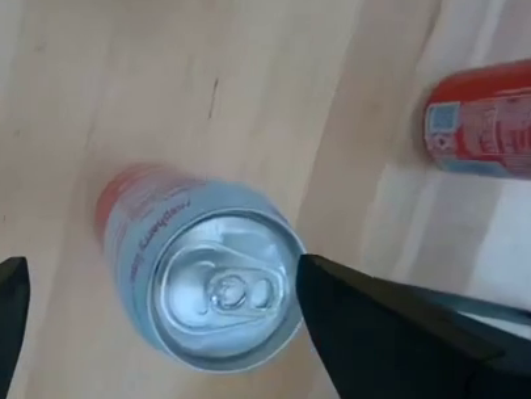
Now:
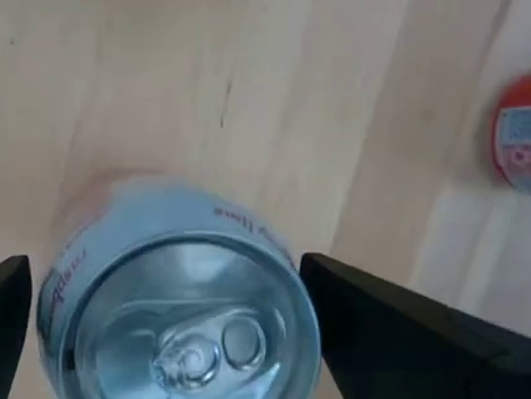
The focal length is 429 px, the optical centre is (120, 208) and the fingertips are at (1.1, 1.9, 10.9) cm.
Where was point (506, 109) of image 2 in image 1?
[433, 104]
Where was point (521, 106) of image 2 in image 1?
[443, 102]
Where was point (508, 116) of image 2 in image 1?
[433, 110]
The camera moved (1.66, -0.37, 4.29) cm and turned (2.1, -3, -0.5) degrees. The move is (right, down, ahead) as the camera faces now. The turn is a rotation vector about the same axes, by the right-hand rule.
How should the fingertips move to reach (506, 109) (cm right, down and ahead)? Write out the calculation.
In image 1: (433, 104)
Lens distortion: small
Without the rotation = (433, 104) rotated by (-2.1, 3, 0.5) degrees = (467, 120)
Shift in x = 467 - 506 = -39 px
Pixels from centre = 467 - 120 = 347 px
Depth = (focal length × move right - pixels from centre × move ahead) / shift = (429 × 1.66 - 347 × 4.29) / (-39) = (712.14 - 1488.63) / (-39) = -776.49 / (-39) = 19.9 cm
Right of the camera ≈ 18.2 cm
Down from the camera ≈ -4.6 cm
From the fingertips = (right, down, depth) - fingertips = (18.2, -4.6, 19.9) - (1.1, 1.9, 10.9) = (17.1, -6.5, 9.0) cm
Between the fingers? no
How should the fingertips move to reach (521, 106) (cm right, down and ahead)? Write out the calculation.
In image 1: (443, 102)
Lens distortion: small
Without the rotation = (443, 102) rotated by (-2.1, 3, 0.5) degrees = (478, 117)
Shift in x = 478 - 521 = -43 px
Pixels from centre = 478 - 120 = 358 px
Depth = (focal length × move right - pixels from centre × move ahead) / shift = (429 × 1.66 - 358 × 4.29) / (-43) = (712.14 - 1535.82) / (-43) = -823.68 / (-43) = 19.2 cm
Right of the camera ≈ 18.2 cm
Down from the camera ≈ -4.6 cm
From the fingertips = (right, down, depth) - fingertips = (18.2, -4.6, 19.2) - (1.1, 1.9, 10.9) = (17.1, -6.5, 8.3) cm
Between the fingers? no
